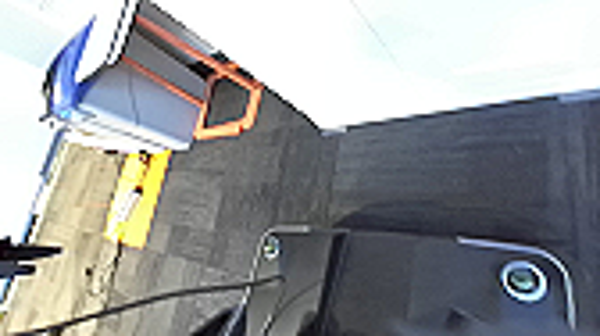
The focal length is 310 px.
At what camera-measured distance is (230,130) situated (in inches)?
60.33

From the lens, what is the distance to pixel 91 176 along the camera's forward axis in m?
2.657

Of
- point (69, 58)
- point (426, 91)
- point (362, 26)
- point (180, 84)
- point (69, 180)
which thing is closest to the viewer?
point (362, 26)

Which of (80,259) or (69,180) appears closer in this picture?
(80,259)

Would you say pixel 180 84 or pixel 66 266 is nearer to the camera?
pixel 180 84

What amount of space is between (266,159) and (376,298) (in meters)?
0.853

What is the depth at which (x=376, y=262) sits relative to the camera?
2.275 feet

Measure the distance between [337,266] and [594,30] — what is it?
2.249 ft

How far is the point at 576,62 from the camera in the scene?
0.655 meters

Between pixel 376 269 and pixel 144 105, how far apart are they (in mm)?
1367

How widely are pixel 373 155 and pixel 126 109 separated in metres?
1.176

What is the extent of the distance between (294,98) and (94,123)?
111.8 cm

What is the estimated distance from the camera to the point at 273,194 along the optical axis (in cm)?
129.1

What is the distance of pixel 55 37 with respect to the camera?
1706 mm

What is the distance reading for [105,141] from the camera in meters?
1.895

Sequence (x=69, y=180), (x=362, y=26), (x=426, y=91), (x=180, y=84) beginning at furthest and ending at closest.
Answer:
1. (x=69, y=180)
2. (x=180, y=84)
3. (x=426, y=91)
4. (x=362, y=26)

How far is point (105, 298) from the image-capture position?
6.202ft

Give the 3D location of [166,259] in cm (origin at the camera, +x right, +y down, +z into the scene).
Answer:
(-65.9, 46.4, 163.4)

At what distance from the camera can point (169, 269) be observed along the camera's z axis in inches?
62.46

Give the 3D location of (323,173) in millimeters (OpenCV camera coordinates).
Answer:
(119, 9, 1163)

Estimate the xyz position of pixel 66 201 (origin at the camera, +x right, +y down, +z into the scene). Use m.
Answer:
(-2.097, 0.289, 2.881)

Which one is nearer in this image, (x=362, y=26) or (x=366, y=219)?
(x=362, y=26)

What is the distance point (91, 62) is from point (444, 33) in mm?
1242
